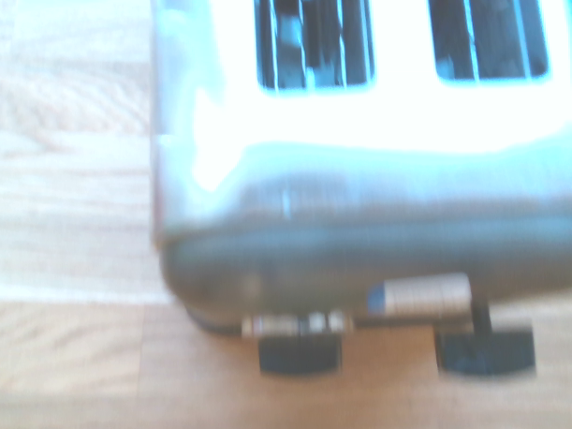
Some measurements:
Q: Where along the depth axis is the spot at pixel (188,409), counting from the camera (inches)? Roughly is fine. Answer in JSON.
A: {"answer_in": 13}
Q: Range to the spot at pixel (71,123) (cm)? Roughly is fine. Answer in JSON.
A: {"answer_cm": 36}
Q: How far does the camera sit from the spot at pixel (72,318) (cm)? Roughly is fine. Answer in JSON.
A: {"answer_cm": 33}
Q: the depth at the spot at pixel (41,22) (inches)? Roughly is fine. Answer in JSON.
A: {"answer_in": 15}
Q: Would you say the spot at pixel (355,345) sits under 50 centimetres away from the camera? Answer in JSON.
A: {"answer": true}
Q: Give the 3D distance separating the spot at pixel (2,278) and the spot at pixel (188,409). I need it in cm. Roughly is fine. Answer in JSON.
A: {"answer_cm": 13}
